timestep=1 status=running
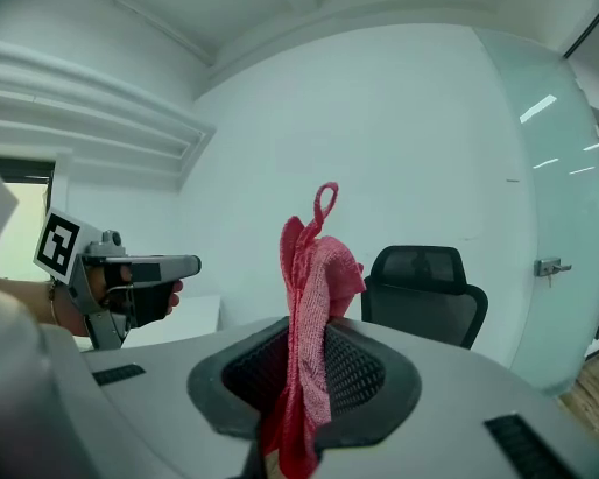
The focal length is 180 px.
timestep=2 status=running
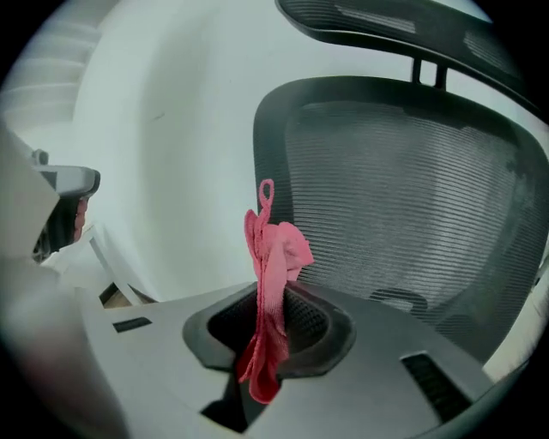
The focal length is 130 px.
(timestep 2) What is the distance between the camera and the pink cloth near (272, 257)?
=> 9.4 centimetres.
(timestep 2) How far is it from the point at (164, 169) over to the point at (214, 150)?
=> About 15.0 centimetres, straight-line.
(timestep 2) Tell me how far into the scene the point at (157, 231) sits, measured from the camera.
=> Roughly 29.3 centimetres from the viewpoint.
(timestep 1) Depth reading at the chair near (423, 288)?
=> It's 56.0 centimetres away.
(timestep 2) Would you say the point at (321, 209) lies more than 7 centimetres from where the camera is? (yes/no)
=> yes
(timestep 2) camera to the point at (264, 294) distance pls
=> I'd estimate 8.9 centimetres.
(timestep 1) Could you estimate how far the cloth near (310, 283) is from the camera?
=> About 9.5 centimetres from the camera.
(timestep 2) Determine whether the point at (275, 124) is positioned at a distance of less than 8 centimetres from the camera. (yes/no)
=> no
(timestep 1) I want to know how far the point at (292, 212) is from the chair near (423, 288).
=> 72.3 centimetres
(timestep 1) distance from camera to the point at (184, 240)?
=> 140.3 centimetres, roughly.
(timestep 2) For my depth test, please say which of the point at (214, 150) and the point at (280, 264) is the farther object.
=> The point at (214, 150) is further away.
